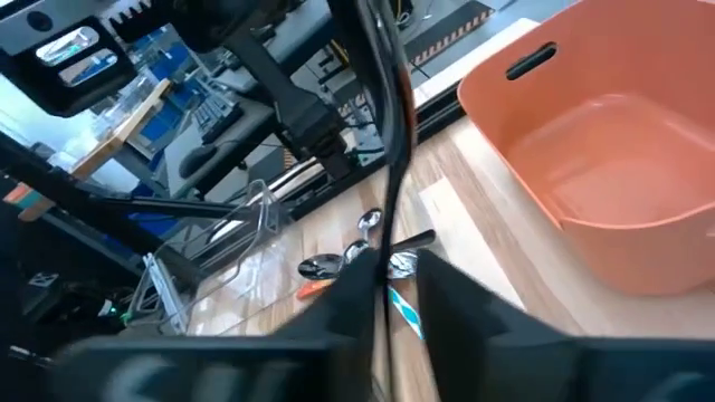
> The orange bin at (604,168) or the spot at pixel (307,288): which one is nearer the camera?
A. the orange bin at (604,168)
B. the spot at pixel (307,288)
A
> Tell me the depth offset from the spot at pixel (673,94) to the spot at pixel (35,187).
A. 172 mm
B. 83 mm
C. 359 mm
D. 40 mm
A
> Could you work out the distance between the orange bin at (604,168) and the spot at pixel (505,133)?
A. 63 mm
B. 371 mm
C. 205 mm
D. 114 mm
D
